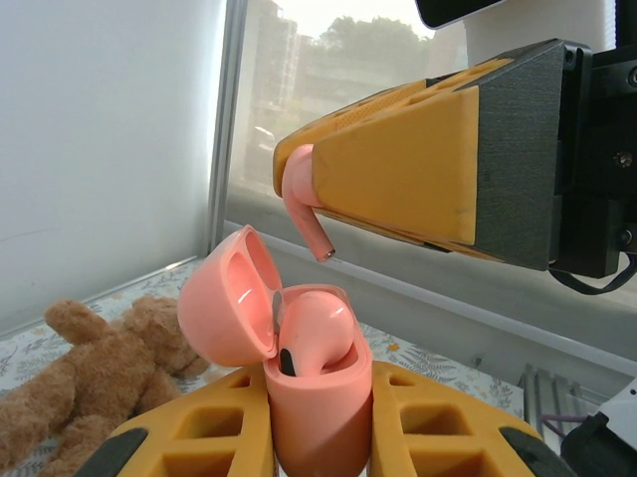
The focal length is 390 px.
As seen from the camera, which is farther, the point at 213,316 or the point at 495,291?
the point at 495,291

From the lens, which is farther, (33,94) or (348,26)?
(348,26)

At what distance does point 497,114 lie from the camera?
0.087m

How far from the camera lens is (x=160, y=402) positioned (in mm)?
464

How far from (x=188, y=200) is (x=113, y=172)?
8.18 inches

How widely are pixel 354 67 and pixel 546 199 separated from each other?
759 mm

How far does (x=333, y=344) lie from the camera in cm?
7.5

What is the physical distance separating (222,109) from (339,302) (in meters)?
0.853

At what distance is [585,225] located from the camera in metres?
0.115

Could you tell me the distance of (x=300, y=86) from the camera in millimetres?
842

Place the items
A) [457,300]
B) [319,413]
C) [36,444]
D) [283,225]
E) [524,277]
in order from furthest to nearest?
[283,225] > [457,300] > [524,277] > [36,444] > [319,413]

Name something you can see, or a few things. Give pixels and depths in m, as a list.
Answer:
- open charging case (317, 398): 0.068 m

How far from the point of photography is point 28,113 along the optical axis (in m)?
0.563

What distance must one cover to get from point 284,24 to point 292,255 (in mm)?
510

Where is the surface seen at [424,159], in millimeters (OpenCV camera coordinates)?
(25, -18, 87)

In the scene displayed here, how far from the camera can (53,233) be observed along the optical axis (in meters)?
0.652

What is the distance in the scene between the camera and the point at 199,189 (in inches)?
36.49

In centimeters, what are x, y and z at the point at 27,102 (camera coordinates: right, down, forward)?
(-41.3, -19.6, 55.9)
